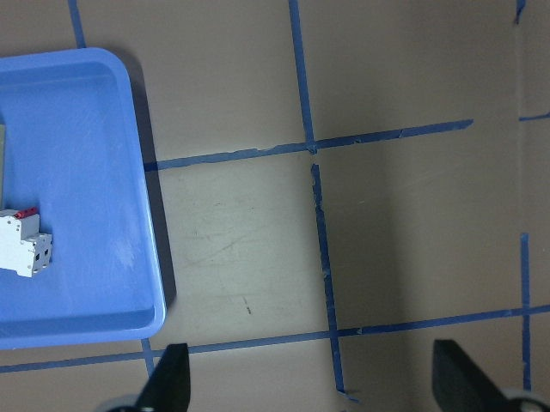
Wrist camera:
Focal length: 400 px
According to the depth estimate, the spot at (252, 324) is 50.4 centimeters from the camera.
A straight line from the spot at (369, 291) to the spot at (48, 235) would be 39.6 centimeters long.
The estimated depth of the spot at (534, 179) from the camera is 46.4 centimeters.
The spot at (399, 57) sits 44.0 centimeters from the camera.
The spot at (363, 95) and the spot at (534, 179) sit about 22.5 centimeters from each other.
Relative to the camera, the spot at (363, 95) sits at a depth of 44.8 centimeters.
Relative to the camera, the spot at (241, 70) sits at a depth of 44.5 centimeters.
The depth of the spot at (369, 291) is 49.3 centimeters.
